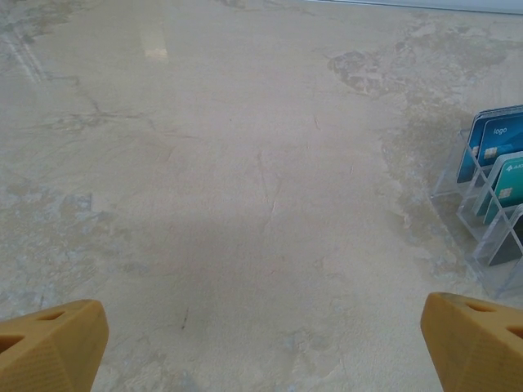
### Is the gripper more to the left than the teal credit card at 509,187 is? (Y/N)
Y

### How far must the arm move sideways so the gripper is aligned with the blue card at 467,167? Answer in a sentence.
The left/right displacement of the blue card at 467,167 relative to the tool tip is 16.3 centimetres to the right.

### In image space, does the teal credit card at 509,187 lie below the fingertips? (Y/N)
N.

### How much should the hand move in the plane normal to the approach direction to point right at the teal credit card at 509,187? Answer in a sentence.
Aligning the claw with the teal credit card at 509,187 in the gripper frame takes 18.8 centimetres to the right and 2.8 centimetres down.

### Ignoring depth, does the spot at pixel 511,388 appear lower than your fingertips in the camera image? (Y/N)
Y.

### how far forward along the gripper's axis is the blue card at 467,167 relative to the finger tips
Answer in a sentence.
Depth-wise, along the approach, the blue card at 467,167 lies in front of the fingers by 16.4 centimetres.

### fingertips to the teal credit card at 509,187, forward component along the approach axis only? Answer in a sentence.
Measured along the approach axis, the fingertips are short of the teal credit card at 509,187 by 14.9 centimetres.

